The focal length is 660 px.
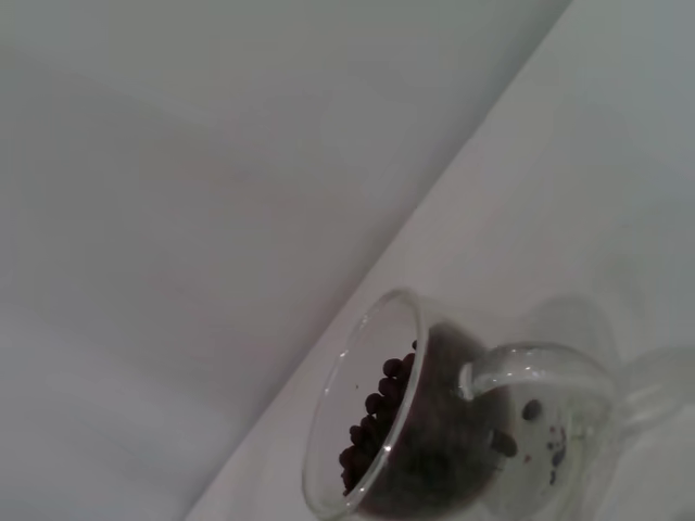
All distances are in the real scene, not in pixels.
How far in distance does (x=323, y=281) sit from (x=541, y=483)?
14.67 inches

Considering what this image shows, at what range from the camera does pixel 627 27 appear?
1.140 feet

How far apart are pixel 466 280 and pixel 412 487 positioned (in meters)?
0.196

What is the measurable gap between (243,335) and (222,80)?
10.01 inches

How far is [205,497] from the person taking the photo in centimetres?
77.0

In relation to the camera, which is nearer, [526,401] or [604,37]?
[526,401]

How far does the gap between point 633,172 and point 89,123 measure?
15.23 inches

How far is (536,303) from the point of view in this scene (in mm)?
311

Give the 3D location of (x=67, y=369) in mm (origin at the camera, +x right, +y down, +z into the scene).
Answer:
(-283, 106, 654)

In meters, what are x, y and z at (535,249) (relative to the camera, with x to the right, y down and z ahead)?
(0.091, -0.007, 0.333)

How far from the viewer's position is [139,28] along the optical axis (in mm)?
455

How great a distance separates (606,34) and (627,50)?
0.110 ft

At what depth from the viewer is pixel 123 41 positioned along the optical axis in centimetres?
46.0

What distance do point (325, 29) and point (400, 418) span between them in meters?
0.330

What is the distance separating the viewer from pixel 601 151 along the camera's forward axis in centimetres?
31.9

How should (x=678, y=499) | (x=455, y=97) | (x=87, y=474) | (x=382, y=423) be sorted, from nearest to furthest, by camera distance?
(x=678, y=499)
(x=382, y=423)
(x=455, y=97)
(x=87, y=474)

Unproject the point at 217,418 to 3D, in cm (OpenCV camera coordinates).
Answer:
(-14.6, 16.6, 70.2)

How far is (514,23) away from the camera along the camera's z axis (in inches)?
17.92

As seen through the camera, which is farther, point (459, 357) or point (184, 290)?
point (184, 290)

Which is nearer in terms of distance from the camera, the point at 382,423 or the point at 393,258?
the point at 382,423

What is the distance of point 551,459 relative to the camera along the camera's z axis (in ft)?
0.773

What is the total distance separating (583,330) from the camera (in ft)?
0.886

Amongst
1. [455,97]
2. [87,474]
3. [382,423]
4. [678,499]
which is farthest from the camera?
[87,474]
